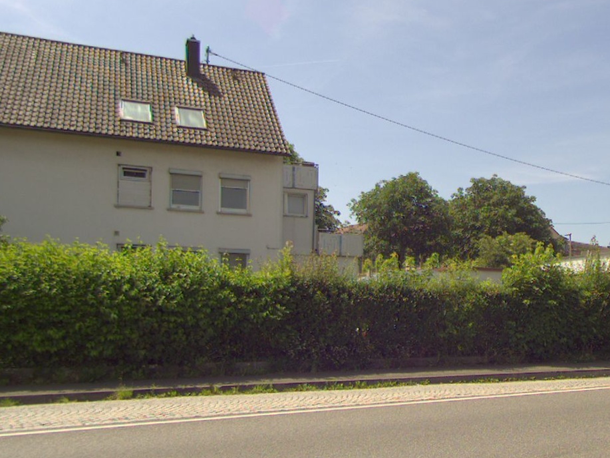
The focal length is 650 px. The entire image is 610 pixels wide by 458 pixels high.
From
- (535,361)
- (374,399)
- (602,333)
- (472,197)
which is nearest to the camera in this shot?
(374,399)

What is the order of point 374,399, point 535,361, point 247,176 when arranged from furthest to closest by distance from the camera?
point 247,176
point 535,361
point 374,399

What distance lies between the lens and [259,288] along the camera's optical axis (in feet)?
43.4

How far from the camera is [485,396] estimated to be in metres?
9.53

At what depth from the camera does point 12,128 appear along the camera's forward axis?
25.1 m

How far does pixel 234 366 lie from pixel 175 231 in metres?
13.8

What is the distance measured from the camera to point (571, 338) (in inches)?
600

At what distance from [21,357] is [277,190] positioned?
16243mm

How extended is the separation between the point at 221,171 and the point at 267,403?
18.5 meters

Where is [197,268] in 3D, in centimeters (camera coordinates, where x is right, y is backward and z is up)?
(-202, -1292, -75)

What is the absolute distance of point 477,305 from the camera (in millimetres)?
14507

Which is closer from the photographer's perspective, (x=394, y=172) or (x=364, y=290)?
(x=364, y=290)

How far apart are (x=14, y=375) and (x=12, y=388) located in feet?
3.63

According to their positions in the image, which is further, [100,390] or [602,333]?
[602,333]

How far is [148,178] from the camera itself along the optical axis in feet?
85.9

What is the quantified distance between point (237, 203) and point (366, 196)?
26530mm

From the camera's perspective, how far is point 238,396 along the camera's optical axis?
9.98 m

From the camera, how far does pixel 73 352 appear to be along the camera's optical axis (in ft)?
40.5

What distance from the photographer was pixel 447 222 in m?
57.1

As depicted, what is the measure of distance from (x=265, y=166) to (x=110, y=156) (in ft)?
18.9

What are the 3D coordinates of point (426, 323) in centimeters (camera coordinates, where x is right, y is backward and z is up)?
(272, -1430, -201)

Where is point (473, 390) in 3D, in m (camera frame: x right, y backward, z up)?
(2.72, -10.21, -2.50)
